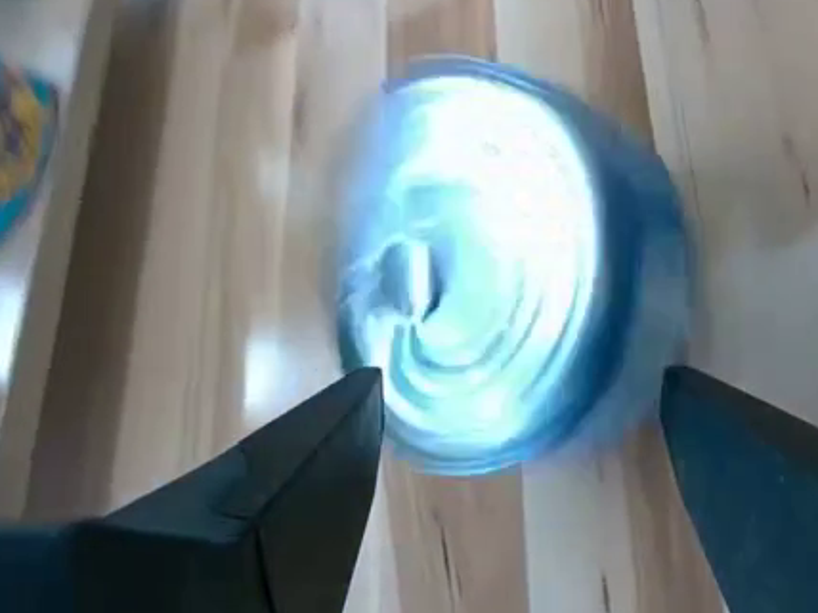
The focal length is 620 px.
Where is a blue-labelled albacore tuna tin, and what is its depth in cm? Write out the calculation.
Location: (515, 266)
Endpoints: (499, 467), (527, 77)
Size in the image = √((527 − 499)² + (467 − 77)²) = 391 px
Physical size ≈ 7.9 cm
Distance = focal length × physical size ÷ size in the image = 620 × 7.9 ÷ 391 = 12.5 cm
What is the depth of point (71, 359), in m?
0.261
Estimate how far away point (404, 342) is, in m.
0.131
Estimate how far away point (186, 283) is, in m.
0.239
